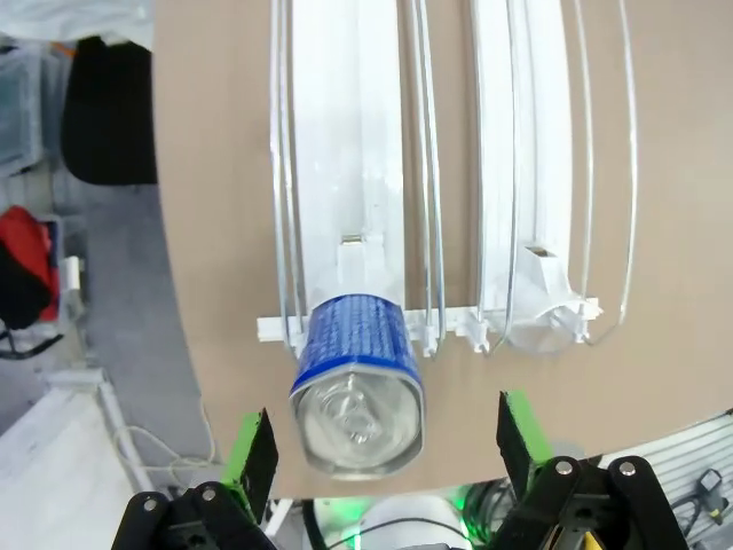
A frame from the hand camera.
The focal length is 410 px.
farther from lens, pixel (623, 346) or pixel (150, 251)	pixel (150, 251)
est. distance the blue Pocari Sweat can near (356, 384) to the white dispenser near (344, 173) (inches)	6
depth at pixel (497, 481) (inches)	19
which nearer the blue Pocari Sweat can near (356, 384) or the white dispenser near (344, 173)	blue Pocari Sweat can
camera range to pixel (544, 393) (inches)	12
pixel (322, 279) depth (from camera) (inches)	10
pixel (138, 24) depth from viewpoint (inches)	21
